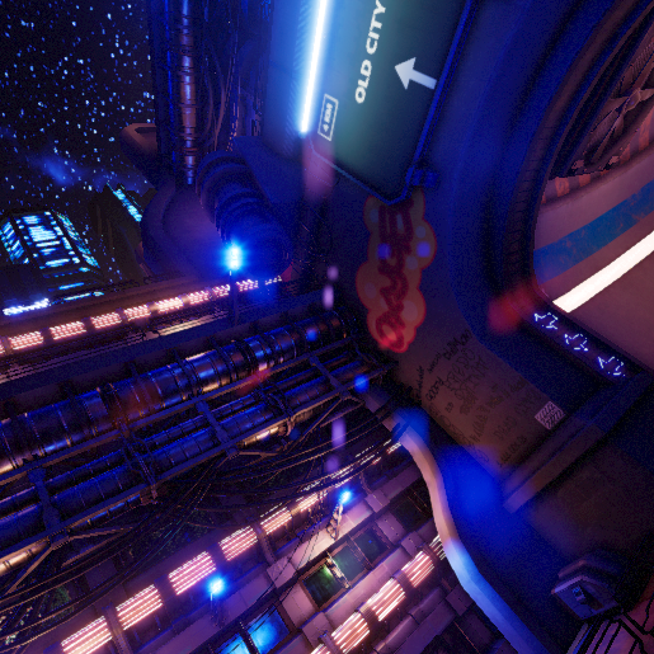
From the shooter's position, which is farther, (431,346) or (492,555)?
(431,346)

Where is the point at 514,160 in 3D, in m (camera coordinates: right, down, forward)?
(6.55, -5.72, 14.52)

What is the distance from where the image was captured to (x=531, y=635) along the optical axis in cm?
1137

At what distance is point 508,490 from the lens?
48.7 feet

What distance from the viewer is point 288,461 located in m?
14.9

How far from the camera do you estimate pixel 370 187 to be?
15.7 meters

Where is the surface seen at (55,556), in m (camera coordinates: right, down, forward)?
(-7.40, 6.29, 10.73)

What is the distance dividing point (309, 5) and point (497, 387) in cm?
1811

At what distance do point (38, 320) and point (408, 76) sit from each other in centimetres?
2241

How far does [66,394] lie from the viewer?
1347 cm

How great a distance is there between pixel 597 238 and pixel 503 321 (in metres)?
10.1

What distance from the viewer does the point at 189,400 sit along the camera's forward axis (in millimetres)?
14274

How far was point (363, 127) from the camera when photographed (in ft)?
50.0

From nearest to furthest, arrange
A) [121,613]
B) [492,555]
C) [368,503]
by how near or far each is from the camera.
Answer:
[121,613]
[492,555]
[368,503]

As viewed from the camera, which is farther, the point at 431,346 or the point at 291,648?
the point at 431,346

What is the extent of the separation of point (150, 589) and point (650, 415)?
17.0 metres

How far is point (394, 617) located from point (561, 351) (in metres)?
11.7

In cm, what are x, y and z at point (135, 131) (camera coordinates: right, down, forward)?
(-2182, -2203, 4840)

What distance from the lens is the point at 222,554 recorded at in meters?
13.9

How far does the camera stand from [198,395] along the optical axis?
47.6 feet

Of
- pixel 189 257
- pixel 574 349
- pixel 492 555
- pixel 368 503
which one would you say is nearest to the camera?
pixel 492 555

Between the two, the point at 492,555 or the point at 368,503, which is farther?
the point at 368,503

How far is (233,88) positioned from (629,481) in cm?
4145
